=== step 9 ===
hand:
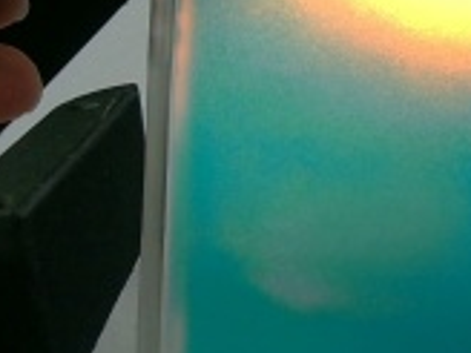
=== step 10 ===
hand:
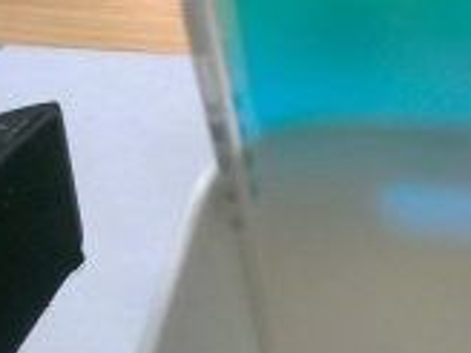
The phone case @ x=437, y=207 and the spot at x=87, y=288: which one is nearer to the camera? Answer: the phone case @ x=437, y=207
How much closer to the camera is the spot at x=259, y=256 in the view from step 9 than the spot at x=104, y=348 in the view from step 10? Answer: 13.3 centimetres
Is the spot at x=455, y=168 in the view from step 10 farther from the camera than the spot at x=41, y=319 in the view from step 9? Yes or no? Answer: yes
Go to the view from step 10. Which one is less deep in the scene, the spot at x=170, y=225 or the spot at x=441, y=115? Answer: the spot at x=441, y=115
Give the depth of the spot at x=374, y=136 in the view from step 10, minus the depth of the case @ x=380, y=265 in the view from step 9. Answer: 2.9 centimetres
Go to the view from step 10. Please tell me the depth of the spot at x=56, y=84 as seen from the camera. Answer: roughly 29.0 centimetres
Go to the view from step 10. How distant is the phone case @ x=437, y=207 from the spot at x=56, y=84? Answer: roughly 21.5 centimetres
